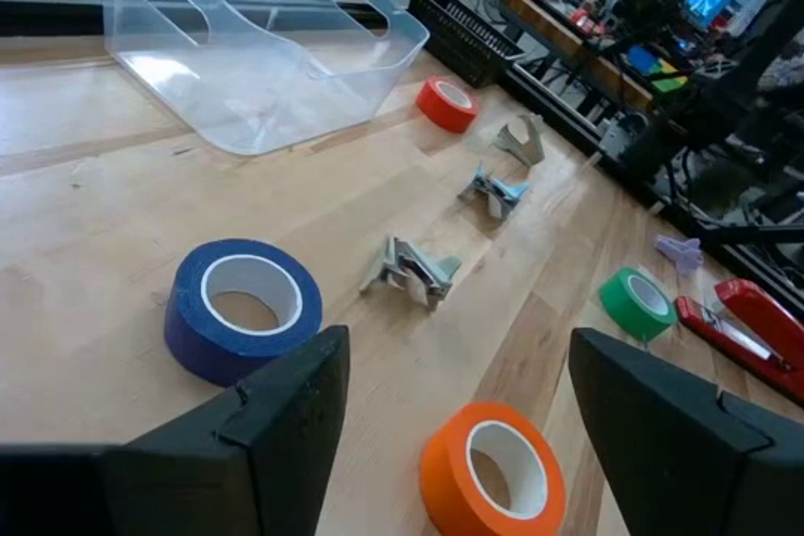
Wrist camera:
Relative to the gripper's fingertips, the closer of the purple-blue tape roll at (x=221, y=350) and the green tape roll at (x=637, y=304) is the purple-blue tape roll.
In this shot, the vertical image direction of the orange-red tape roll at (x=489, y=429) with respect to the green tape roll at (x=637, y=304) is down.
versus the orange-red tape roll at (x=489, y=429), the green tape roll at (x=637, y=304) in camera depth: farther
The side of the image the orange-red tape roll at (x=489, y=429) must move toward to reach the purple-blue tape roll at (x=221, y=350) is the left.
